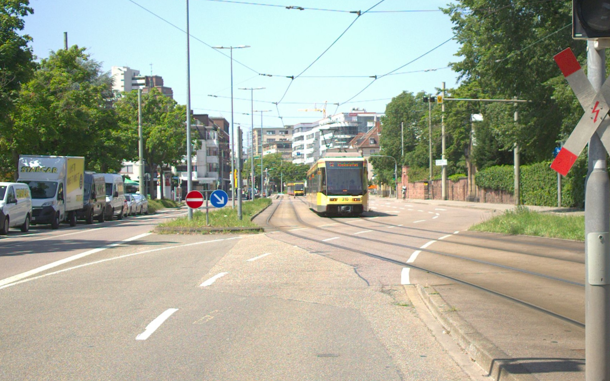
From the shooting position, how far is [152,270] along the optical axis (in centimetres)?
2150

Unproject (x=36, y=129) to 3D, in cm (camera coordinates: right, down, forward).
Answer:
(-1288, -289, 5908)

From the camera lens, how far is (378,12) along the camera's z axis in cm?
2914

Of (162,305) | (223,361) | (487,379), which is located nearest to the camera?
(487,379)

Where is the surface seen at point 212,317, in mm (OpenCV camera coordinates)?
(-1059, 1444, 14124)

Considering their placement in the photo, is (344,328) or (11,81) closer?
(344,328)

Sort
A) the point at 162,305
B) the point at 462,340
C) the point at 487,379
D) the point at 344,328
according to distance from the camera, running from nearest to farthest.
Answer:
the point at 487,379 < the point at 462,340 < the point at 344,328 < the point at 162,305

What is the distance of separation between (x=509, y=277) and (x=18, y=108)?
34.7 meters

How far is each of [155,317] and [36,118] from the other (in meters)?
47.4

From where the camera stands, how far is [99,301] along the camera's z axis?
16.0m

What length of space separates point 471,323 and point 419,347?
101 cm

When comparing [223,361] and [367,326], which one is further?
[367,326]

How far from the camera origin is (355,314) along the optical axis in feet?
46.8

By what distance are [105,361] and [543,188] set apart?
2436 inches

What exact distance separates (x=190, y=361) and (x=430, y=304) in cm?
524

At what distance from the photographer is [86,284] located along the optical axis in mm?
19055

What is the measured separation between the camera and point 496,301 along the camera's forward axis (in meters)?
14.9

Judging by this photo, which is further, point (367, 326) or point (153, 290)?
point (153, 290)

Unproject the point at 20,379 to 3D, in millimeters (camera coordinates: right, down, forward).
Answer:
(-2200, 1454, 9543)

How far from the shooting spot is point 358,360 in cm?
1053

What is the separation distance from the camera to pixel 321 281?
18677 millimetres

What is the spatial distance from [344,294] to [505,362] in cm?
705

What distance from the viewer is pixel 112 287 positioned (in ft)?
60.2
